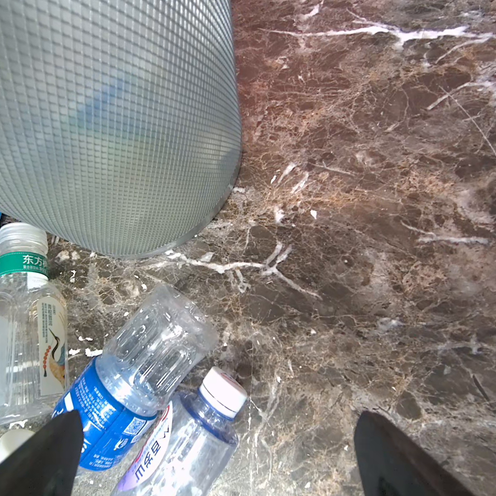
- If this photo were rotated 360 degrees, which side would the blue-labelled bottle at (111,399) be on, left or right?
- left
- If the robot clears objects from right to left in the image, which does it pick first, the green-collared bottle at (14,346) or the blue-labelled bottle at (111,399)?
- the blue-labelled bottle
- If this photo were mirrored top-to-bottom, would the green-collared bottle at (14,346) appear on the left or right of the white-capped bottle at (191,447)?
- left
